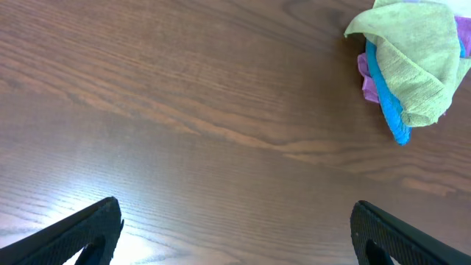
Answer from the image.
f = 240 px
forward distance from the gripper tips along the tool axis to the cloth at pixel <424, 69> (centimetres): 30.4
the cloth at pixel <424, 69> horizontal offset from tool tip (centimetres): right: 29.4
